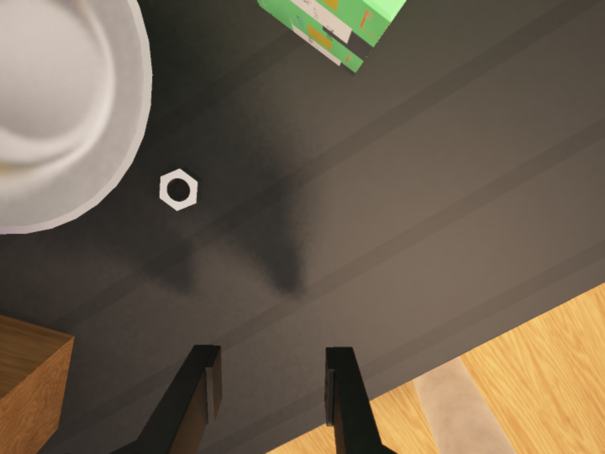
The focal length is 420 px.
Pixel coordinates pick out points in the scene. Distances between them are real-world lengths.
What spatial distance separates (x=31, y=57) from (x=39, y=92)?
0.046 ft

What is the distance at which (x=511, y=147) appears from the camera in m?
0.18

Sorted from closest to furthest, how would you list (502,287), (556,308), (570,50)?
(570,50) < (502,287) < (556,308)

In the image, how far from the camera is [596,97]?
0.563 feet

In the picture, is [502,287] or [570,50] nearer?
[570,50]

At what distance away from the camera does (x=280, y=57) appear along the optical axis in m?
0.17

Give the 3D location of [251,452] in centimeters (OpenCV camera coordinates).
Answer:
(-2.7, 11.9, 22.1)

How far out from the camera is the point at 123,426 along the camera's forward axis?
8.66 inches

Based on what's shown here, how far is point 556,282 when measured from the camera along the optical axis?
0.628 feet

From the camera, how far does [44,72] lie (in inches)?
6.86

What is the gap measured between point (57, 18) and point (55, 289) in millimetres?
122

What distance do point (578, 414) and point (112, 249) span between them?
110.3 centimetres

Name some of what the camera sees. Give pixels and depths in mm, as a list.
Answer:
- nut (170, 191): 183 mm
- bowl (68, 106): 177 mm

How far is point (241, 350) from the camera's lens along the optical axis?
20.6cm

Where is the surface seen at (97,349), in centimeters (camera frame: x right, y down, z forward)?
(-10.3, 6.1, 20.9)

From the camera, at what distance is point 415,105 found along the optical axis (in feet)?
0.57

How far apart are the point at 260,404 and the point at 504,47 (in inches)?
7.81

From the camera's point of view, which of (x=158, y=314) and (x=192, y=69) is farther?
(x=158, y=314)
